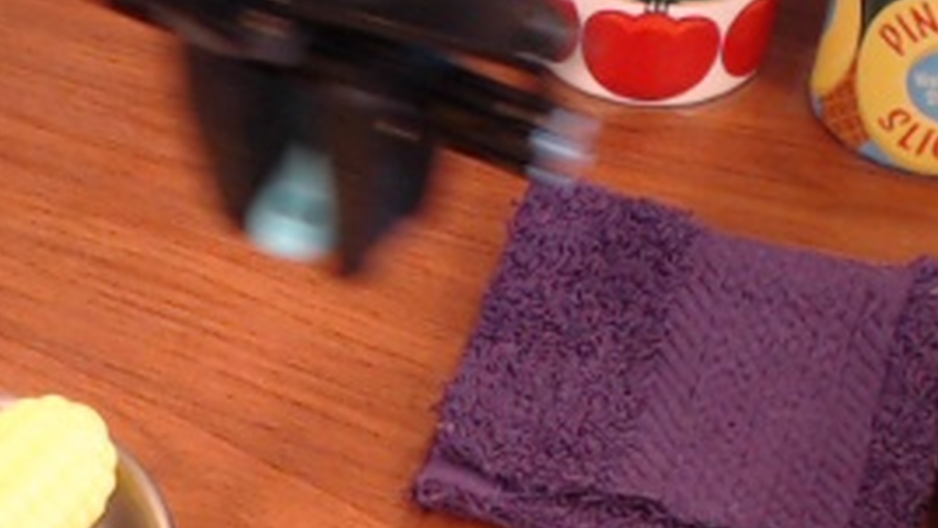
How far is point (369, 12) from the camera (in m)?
0.366
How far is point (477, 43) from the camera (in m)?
0.359
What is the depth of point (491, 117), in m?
0.373
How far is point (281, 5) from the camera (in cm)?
37.3
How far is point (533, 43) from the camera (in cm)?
35.7
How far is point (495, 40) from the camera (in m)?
0.358
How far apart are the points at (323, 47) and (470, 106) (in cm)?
3.1
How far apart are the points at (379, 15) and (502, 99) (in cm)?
2.8
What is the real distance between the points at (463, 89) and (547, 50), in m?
0.025
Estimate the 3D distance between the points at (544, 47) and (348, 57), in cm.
4.3
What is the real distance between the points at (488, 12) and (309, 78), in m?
0.044
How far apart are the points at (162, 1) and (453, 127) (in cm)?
6.5
